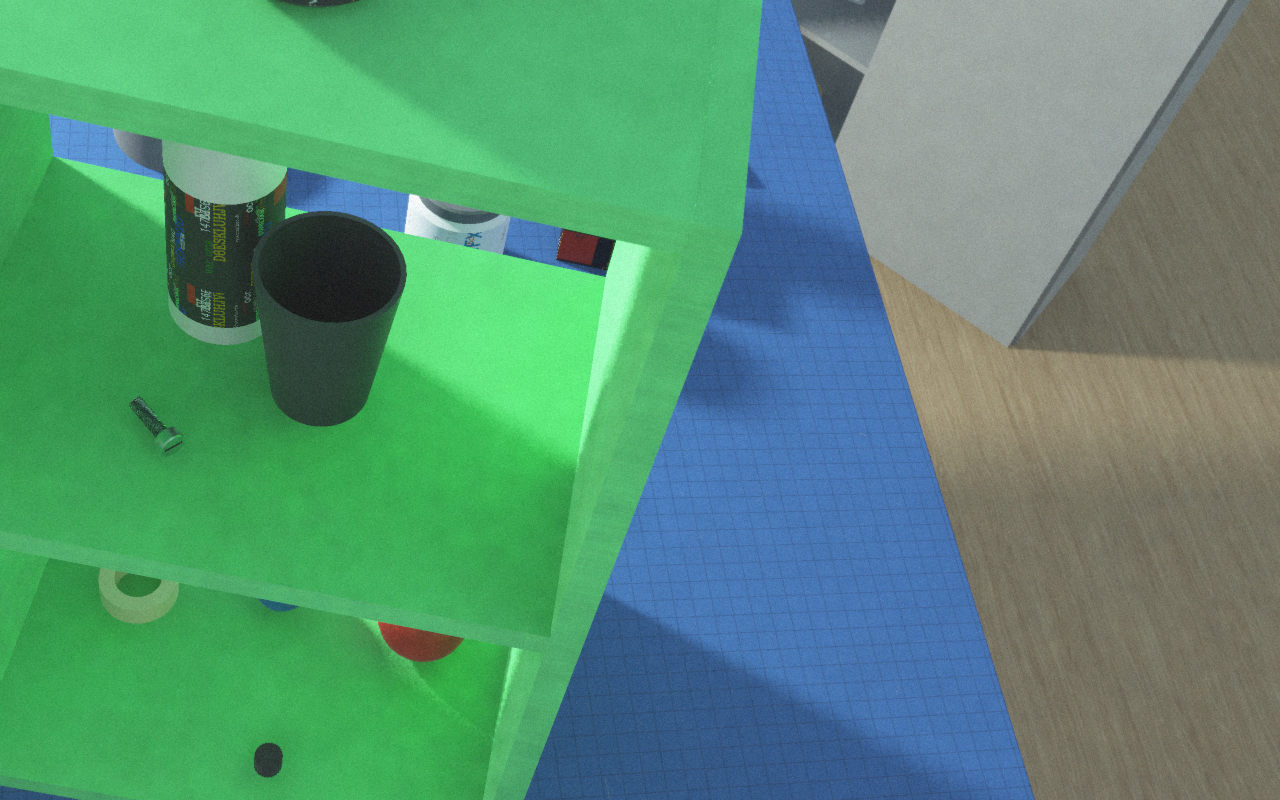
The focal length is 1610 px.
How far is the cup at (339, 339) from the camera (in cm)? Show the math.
Actual size ~ 11.2 cm
Endpoints: (320, 211), (352, 417)
Size in pixels = sqrt((352 - 320)**2 + (417 - 211)**2) = 208 px
Depth = focal length * actual size / size in pixels = 1610 * 11.2 / 208 = 86.7 cm
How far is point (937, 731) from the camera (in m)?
1.213
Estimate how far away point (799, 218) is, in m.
1.504
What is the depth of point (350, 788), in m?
1.074
